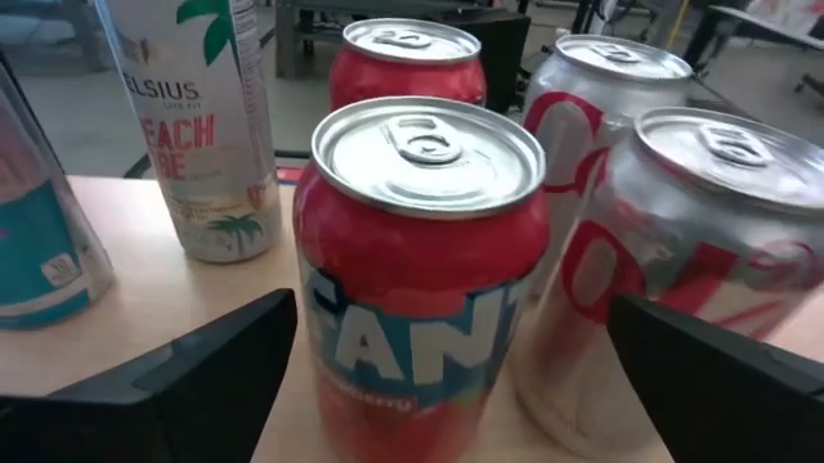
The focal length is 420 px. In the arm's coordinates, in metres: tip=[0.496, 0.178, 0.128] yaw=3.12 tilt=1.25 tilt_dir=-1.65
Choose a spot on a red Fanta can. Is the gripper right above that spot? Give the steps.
Red Fanta can: at (419, 269)
Where the gripper would land: (454, 308)
Error right in the picture ≈ -0.014 m
Error up in the picture ≈ -0.011 m, after correcting for the viewing angle (in raw pixels, the point is above the landing spot)
Picture right, in the arm's axes = (cos(yaw), sin(yaw)) = (cos(3.12), sin(3.12)) = (-1.000, 0.022)
Picture up, in the arm's axes = (-sin(yaw), cos(yaw)) = (-0.022, -1.000)
Move = error right × picture right + error up × picture up = -0.014 × (-1.000, 0.022) + (-0.011) × (-0.022, -1.000) = (0.014, 0.011) m
Target = tip + move = (0.496, 0.178) + (0.014, 0.011) = (0.510, 0.189) m
Distance to move = √(0.014² + 0.011²) = 0.018 m
Lined up (within 0.02 m)? 0.018 < 0.02, so yes
